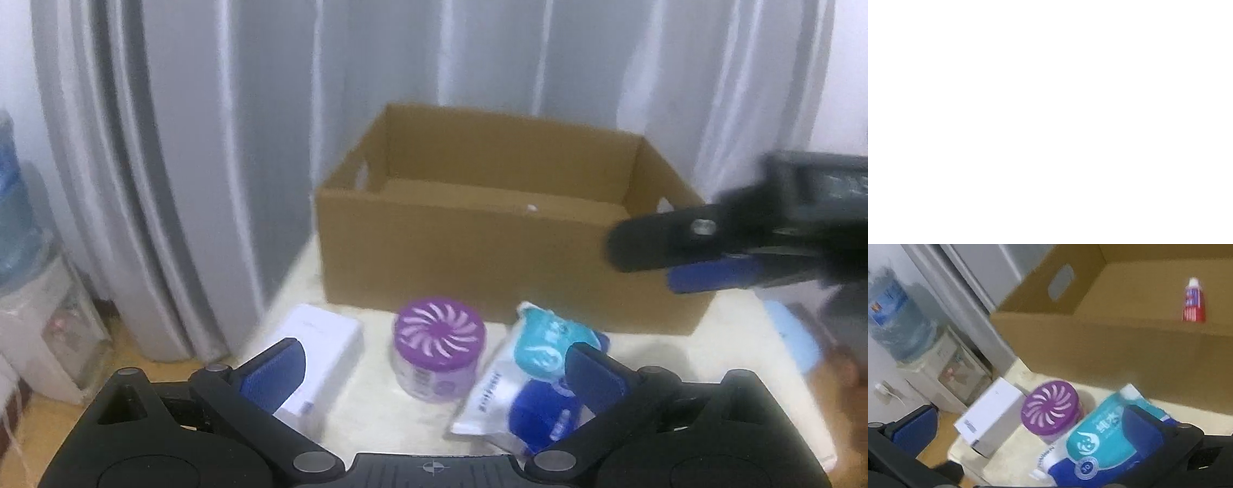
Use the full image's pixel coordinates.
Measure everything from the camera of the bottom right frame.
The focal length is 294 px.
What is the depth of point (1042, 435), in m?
0.29
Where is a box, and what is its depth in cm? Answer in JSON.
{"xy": [1150, 345], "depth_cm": 22.8}
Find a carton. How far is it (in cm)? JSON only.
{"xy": [990, 419], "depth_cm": 35.7}
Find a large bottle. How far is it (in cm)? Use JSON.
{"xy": [897, 322], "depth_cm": 104.1}
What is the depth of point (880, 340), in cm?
107.6
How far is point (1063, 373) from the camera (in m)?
0.37
